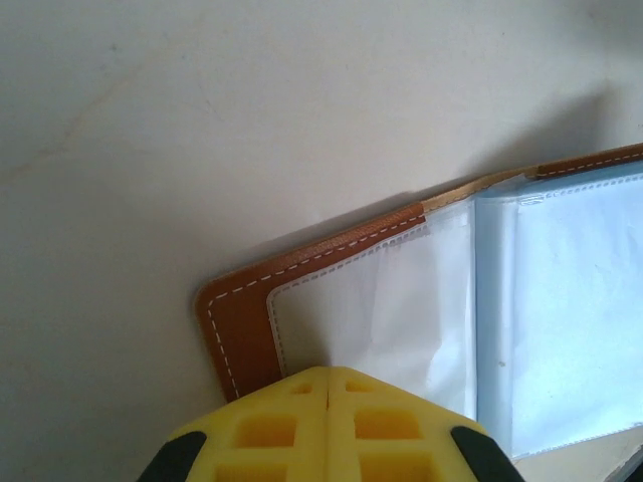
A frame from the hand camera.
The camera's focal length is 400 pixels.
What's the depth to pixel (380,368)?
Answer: Roughly 106 millimeters from the viewpoint.
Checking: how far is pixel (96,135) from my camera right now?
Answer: Close to 61 millimeters.
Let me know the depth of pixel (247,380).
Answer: 85 millimeters.
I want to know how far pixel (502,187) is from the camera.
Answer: Somewhere near 109 millimeters.
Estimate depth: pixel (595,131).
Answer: 139 millimeters from the camera.
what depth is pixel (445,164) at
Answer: It's 103 millimeters away.
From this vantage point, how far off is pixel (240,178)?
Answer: Looks like 75 millimeters.
